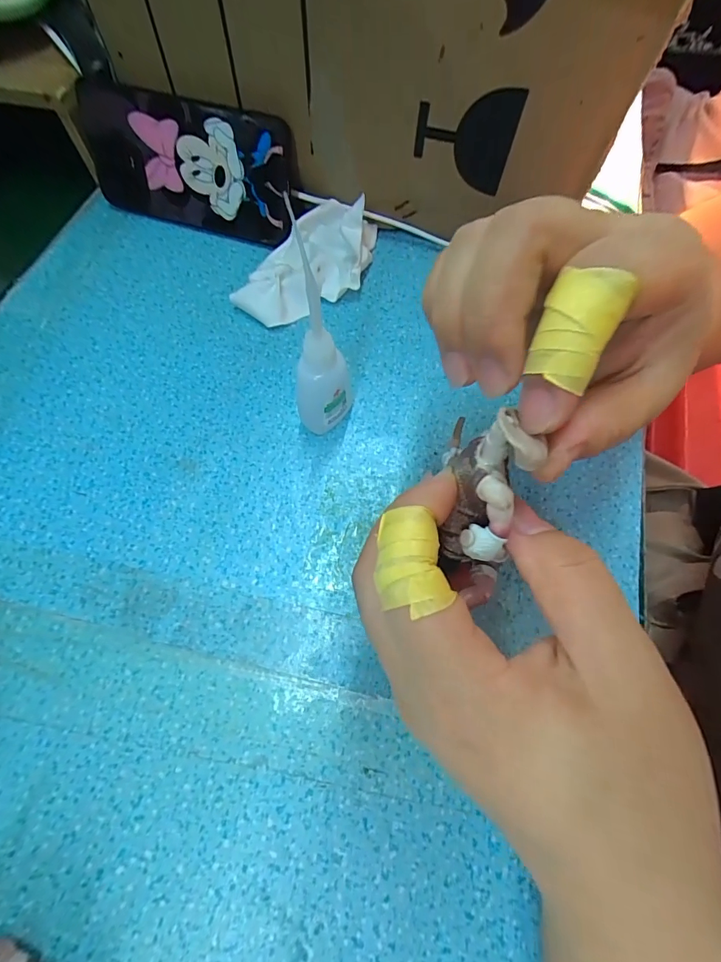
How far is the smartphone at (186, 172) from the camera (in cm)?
29.3
